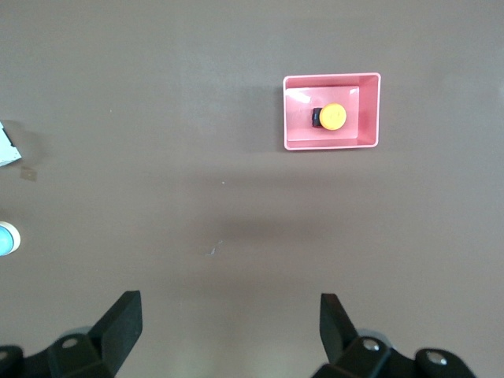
If I want the fingers aimed exactly at the yellow button located at (333, 116), how do I shift them without going forward (cm)? -> Right by 13.1 cm; up by 13.4 cm.
how far left-right is the pink box located at (370, 110) relative to the hand
I need it in cm. -> Right by 20.0 cm.
Suppose you drive the end effector forward by 23 cm. Would you still come up short of the yellow button located at (333, 116)? Return a boolean. -> True
Quick one: in the hand's frame, is the pink box located at (370, 110) up or down from the tool line, and how far (cm)? -> Up by 14.9 cm.
If the hand keeps moving straight where it points, how far until the fingertips are level with the pink box located at (370, 110) (cm)? -> 33.9 cm.
